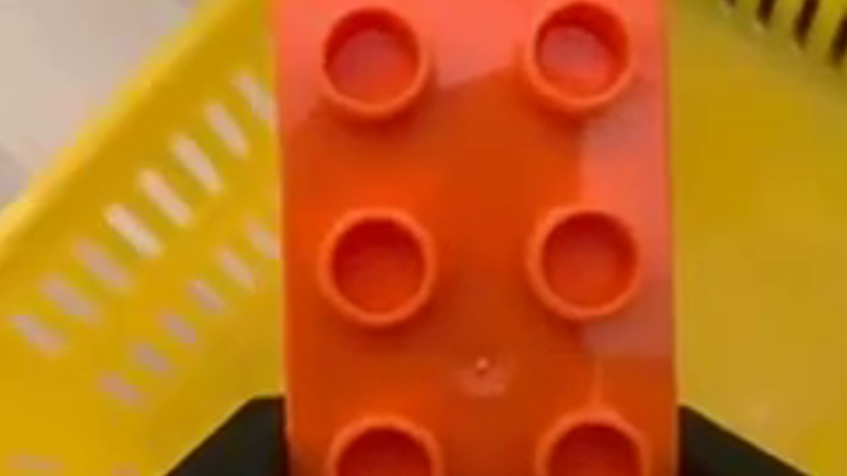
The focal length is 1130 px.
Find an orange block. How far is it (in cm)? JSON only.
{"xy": [470, 78], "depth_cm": 8.7}
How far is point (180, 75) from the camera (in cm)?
15.7
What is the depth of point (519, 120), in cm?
8.7
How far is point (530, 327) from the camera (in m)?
0.087
